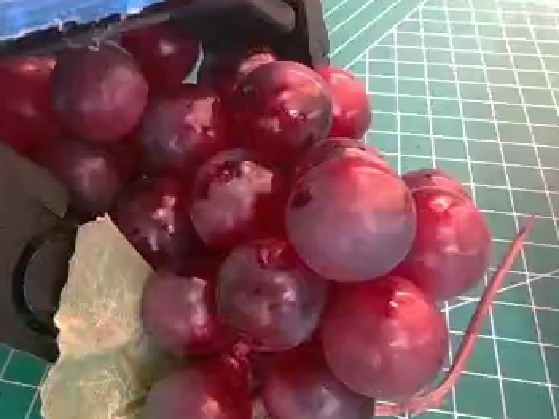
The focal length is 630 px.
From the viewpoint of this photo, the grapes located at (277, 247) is 3.8in away.
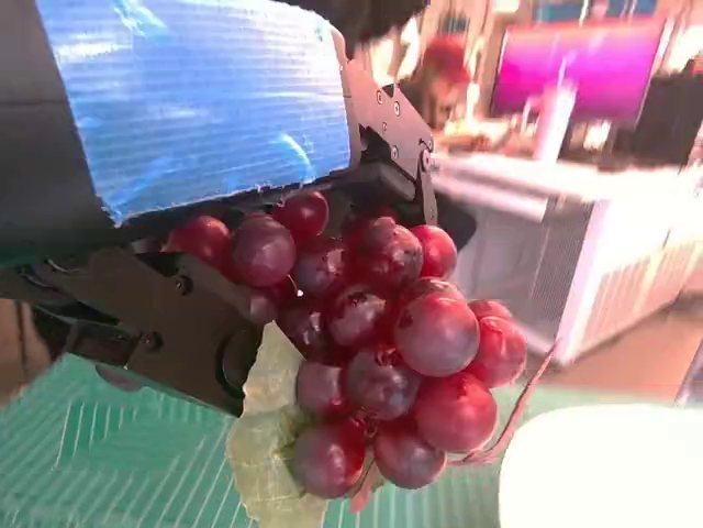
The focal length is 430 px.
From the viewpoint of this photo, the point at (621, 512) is 10.0in away.
